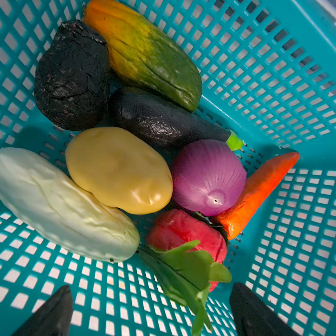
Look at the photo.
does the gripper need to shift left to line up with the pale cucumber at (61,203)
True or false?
true
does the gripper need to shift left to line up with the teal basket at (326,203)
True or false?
false
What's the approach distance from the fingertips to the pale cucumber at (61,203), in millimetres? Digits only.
60
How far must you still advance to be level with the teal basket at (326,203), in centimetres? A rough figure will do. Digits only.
11
